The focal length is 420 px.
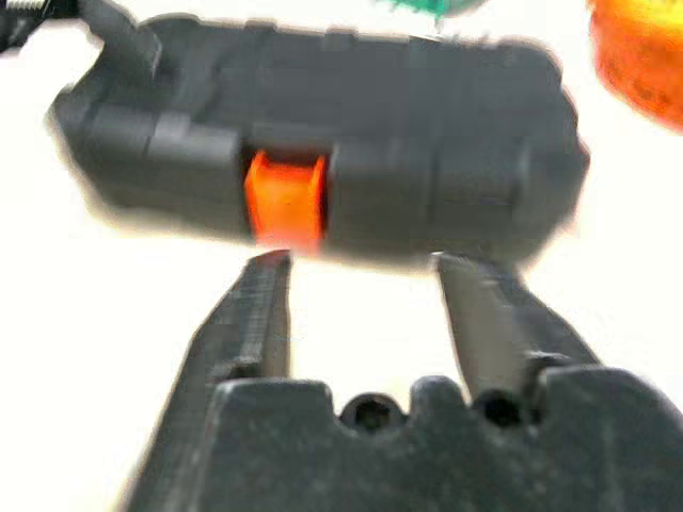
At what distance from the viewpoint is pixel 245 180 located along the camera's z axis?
153 millimetres

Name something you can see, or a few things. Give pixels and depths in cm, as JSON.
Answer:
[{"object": "latch", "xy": [285, 201], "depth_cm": 15.4}]

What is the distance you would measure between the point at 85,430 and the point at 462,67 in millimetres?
198

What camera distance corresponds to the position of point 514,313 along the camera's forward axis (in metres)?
0.070

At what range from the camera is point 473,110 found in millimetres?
161

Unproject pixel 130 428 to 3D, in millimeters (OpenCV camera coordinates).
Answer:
(-68, 57, 136)

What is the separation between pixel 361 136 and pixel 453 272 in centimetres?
6.6

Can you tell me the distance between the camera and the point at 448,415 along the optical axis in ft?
0.185

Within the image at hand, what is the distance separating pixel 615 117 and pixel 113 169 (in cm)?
28.2

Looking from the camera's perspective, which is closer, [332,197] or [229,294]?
[229,294]

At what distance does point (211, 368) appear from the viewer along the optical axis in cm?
6.4

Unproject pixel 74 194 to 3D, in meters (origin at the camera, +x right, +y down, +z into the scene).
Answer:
(-0.131, -0.029, 0.206)

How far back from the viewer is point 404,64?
0.179 metres

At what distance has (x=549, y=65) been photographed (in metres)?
0.188

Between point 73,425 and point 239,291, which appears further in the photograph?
point 73,425

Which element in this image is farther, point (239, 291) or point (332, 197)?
point (332, 197)

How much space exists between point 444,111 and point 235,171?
0.265 feet

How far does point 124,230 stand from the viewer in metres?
0.191
